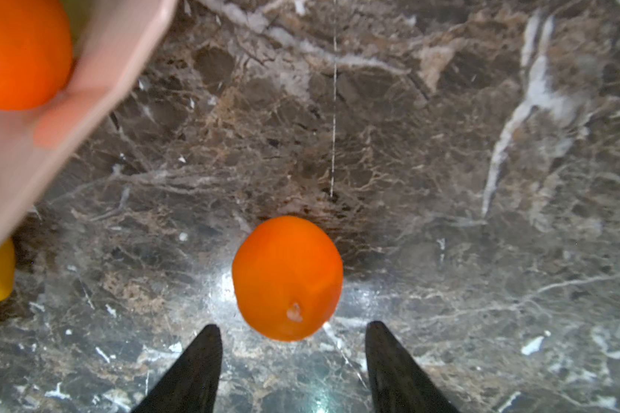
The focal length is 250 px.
### What depth would a depth sensor at the camera report for the gripped tangerine @ (288, 269) (inches)?
Maybe 3.4 inches.

### How about the gripped tangerine @ (288, 269), does it exceed 4 inches across?
No.

